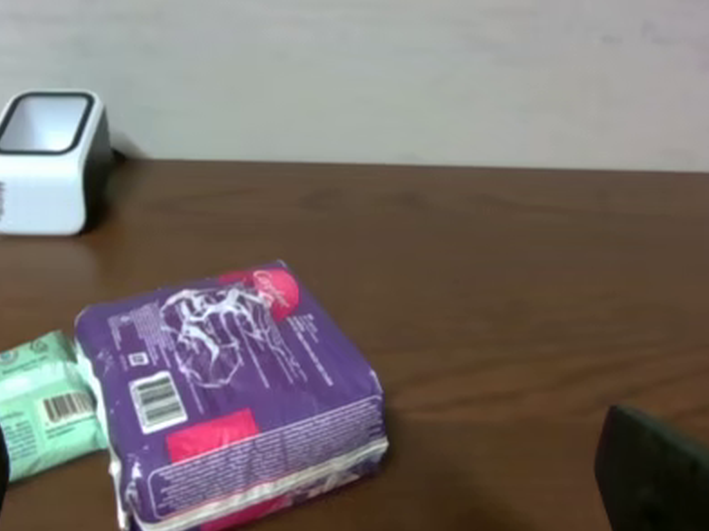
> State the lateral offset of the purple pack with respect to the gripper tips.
About 2.3 cm left, I think.
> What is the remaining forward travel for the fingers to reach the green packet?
16.0 cm ahead.
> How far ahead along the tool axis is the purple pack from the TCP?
Something like 12.2 cm.
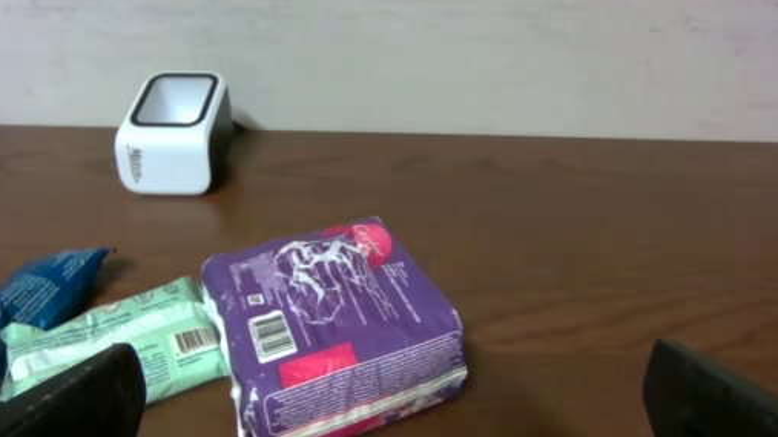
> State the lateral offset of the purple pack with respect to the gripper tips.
About 2.4 cm left, I think.
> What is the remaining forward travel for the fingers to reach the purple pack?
13.1 cm ahead.
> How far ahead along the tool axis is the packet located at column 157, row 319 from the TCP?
Something like 16.4 cm.
